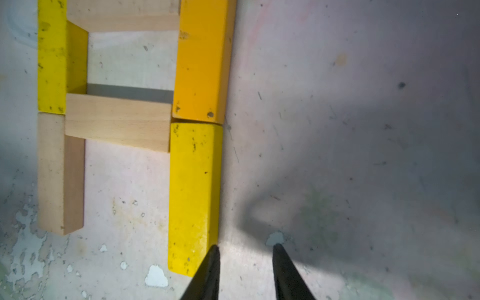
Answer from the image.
Sanity check: how long is the yellow block at (195, 140) really? [cm] Tell me briefly.
Answer:
around 9.1 cm
Does the yellow block at (195, 140) measure wider than 2 cm across? Yes or no?
Answer:
Yes
What's the camera depth reading for the yellow block at (195, 140)? [cm] Tell me briefly.
Answer:
Roughly 10.3 cm.
